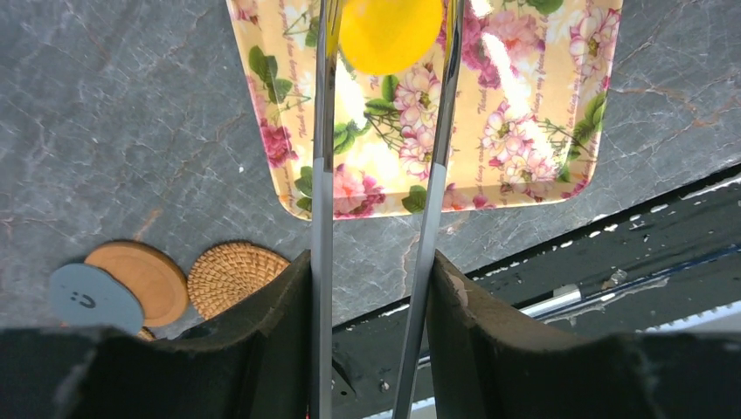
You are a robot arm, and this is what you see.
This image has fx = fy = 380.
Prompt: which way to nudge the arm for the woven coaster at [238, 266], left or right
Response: left

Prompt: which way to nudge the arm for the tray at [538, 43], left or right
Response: right

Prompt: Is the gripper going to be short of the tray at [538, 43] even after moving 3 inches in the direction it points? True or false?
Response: true

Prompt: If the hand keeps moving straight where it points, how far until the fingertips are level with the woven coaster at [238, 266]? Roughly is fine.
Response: about 8 centimeters

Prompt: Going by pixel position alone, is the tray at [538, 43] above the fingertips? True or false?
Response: true

